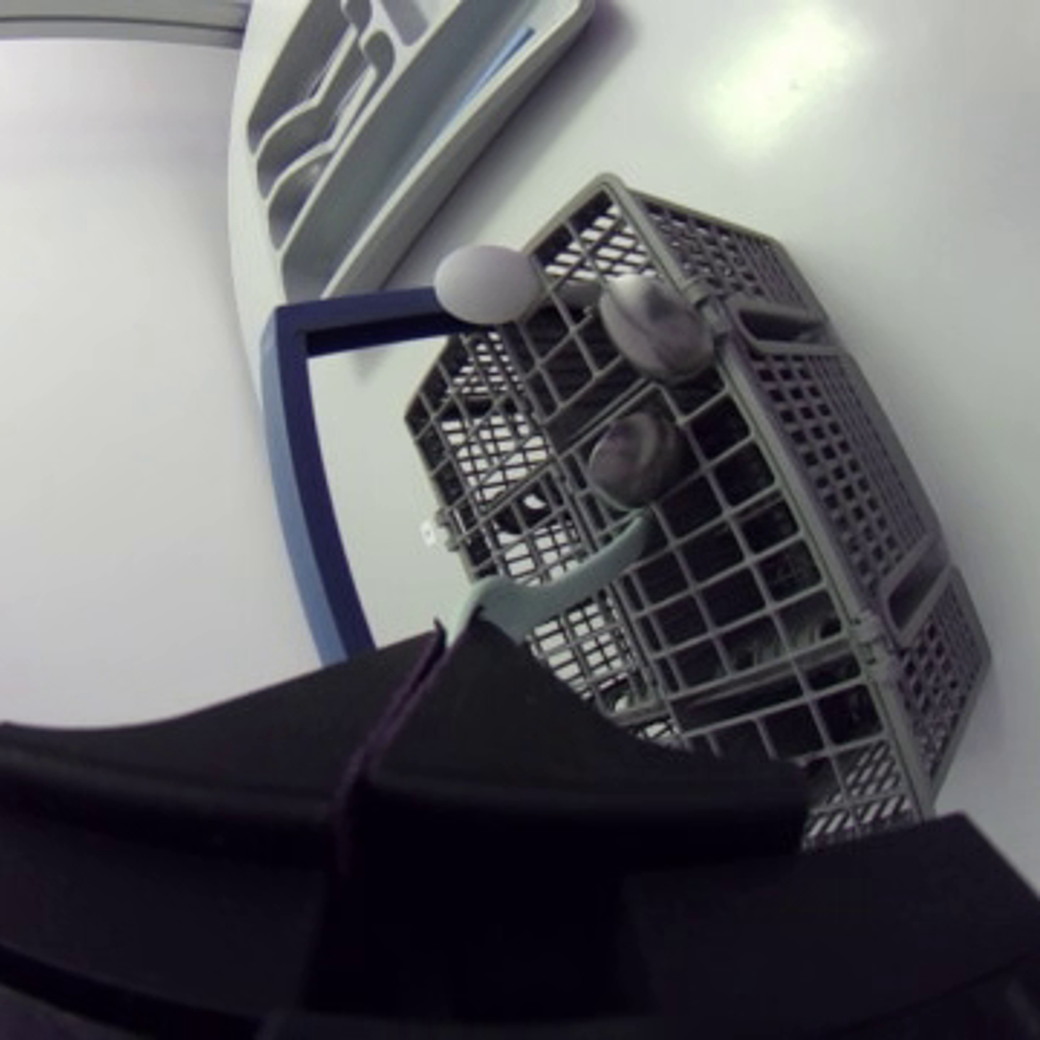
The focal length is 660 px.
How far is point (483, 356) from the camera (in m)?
0.247
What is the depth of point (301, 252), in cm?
53.3
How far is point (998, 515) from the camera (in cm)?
19.7
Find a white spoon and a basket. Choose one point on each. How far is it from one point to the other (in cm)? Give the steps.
White spoon: pixel (486, 281), depth ≈ 20.8 cm
Basket: pixel (793, 521), depth ≈ 16.0 cm
Gap in the image plane ≈ 11.1 cm
Depth gap = 20.8 - 16.0 = 4.8 cm
Distance = sqrt(gap in the image plane^2 + depth gap^2) = sqrt(11.1^2 + 4.8^2) = 12.1 cm
